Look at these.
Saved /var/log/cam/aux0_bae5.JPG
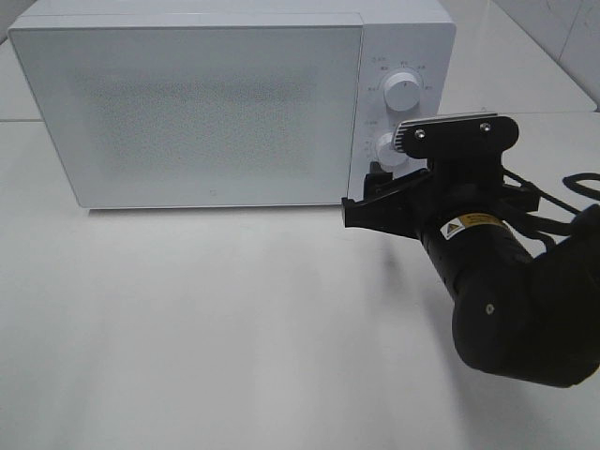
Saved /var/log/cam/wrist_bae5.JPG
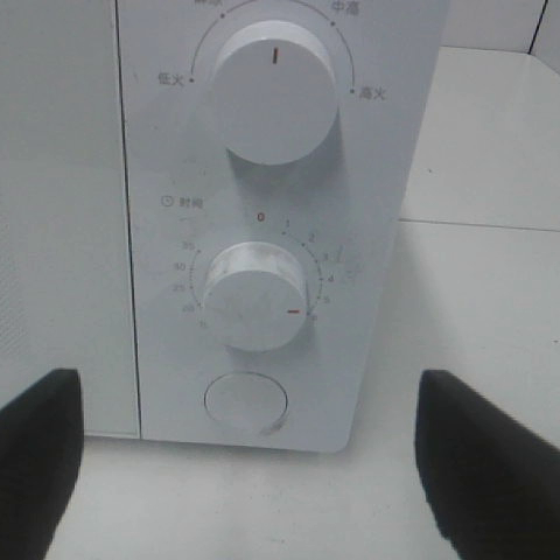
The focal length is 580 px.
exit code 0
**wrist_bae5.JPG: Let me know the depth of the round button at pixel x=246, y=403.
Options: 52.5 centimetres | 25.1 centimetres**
25.1 centimetres

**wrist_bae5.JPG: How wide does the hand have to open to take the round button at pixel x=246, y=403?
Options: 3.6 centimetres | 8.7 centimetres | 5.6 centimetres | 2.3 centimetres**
3.6 centimetres

